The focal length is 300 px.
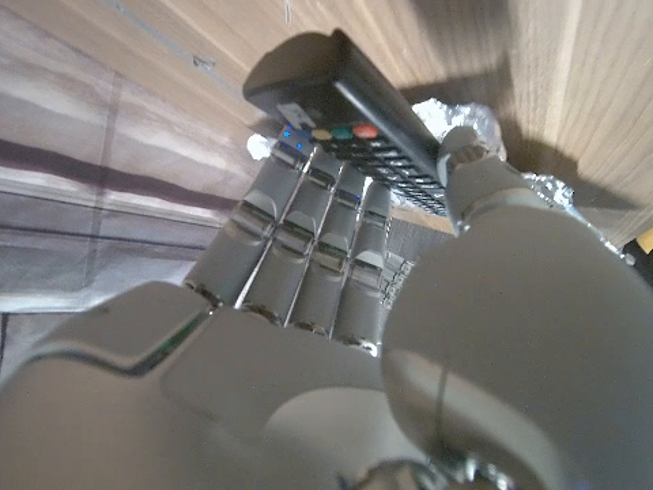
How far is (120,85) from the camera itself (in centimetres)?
52.8

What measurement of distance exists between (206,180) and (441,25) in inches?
23.91

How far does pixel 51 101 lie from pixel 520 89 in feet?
2.02

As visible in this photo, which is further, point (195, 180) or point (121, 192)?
point (195, 180)

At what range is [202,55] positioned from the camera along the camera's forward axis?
337 mm

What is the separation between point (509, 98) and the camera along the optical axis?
21.8 centimetres

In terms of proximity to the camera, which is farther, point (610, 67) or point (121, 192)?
point (121, 192)

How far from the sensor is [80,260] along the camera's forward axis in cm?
52.7

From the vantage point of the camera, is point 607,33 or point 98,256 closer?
point 607,33

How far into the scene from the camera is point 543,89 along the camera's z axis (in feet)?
0.65

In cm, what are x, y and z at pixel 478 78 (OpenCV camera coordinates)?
(10.3, -10.5, 21.0)

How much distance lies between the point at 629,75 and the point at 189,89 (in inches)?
19.66

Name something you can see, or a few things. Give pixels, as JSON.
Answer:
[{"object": "remote", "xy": [348, 121]}]

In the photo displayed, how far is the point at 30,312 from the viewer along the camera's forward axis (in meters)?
0.48

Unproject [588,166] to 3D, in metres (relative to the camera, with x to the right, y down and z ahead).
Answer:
(0.231, -0.063, 0.269)

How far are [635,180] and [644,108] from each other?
111mm

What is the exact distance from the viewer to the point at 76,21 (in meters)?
0.37

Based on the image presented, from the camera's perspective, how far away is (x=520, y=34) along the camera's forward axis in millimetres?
165
